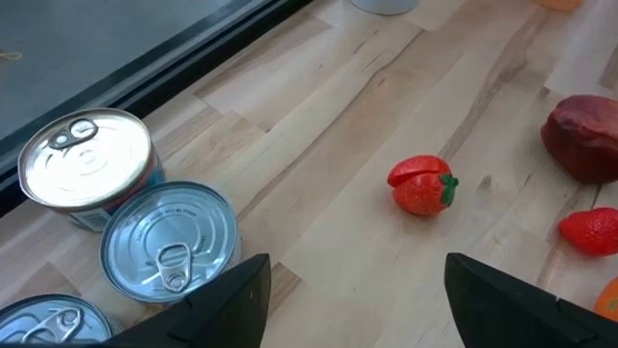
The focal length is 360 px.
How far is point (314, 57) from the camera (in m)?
0.38
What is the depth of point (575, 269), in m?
0.27
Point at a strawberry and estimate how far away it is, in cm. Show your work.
Position in the image: (597, 229)
Endpoints: (593, 209), (602, 256)
Apparent size = sqrt((602 - 593)^2 + (256 - 209)^2) = 48 px
Physical size: about 3.5 cm
Depth = focal length * physical size / apparent size = 360 * 3.5 / 48 = 26.2 cm
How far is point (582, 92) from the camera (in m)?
0.37
